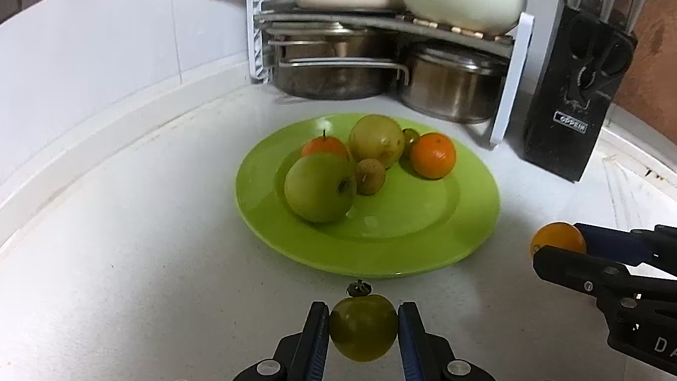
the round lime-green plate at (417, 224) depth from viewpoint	23 centimeters
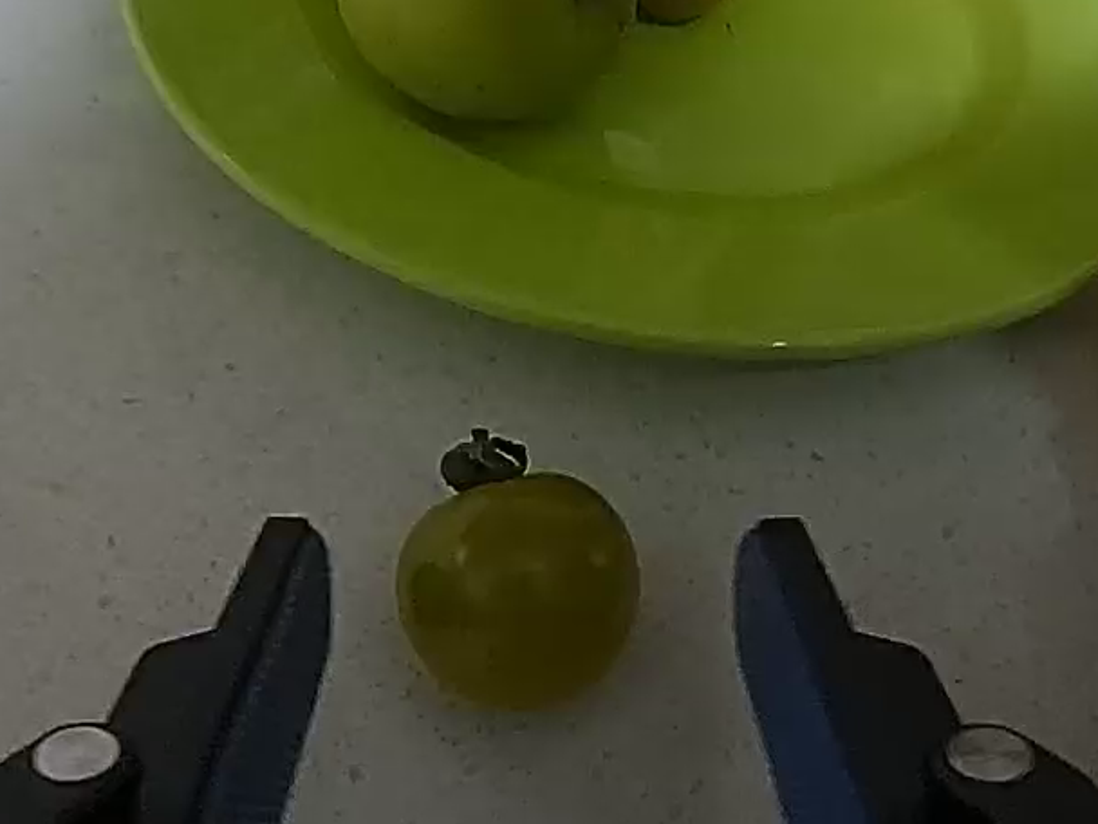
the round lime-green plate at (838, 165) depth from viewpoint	19 centimeters
